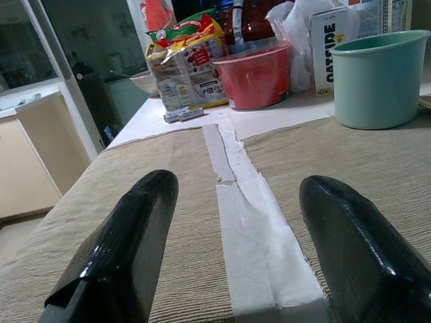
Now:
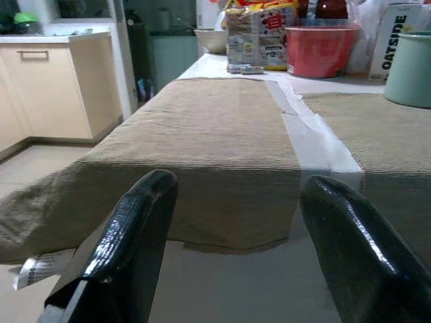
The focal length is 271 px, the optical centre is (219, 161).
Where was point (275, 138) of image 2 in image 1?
[201, 245]
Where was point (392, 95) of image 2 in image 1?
[345, 119]
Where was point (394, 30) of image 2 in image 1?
[327, 40]
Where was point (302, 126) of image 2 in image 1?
[239, 204]
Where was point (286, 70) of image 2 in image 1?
[228, 105]
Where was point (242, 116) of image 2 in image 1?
hidden
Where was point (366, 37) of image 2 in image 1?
[300, 53]
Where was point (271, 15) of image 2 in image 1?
[195, 51]
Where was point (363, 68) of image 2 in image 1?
[308, 84]
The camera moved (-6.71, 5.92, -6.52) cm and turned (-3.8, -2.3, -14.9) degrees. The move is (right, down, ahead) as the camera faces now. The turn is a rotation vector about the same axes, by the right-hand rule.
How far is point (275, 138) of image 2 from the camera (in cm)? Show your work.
Match in image 1: (201, 245)
Lens distortion: small
With the camera's turn undone = (201, 245) rotated by (3.8, 2.3, 14.9) degrees = (194, 220)
Parallax in y = 220 - 138 = 82 px
Pixels from centre = 220 - 161 = 59 px
Depth = (focal length * move down - pixels from centre * move ahead) / parallax = (271 * 5.92 - 59 * (-6.52)) / 82 = (1604.32 - (-384.68)) / 82 = 1989 / 82 = 24.3 cm
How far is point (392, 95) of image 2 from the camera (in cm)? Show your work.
Match in image 1: (345, 119)
Lens distortion: small
With the camera's turn undone = (345, 119) rotated by (3.8, 2.3, 14.9) degrees = (369, 136)
Parallax in y = 136 - 95 = 41 px
Pixels from centre = 136 - 161 = -25 px
Depth = (focal length * move down - pixels from centre * move ahead) / parallax = (271 * 5.92 - (-25) * (-6.52)) / 41 = (1604.32 - 163) / 41 = 1441.32 / 41 = 35.2 cm
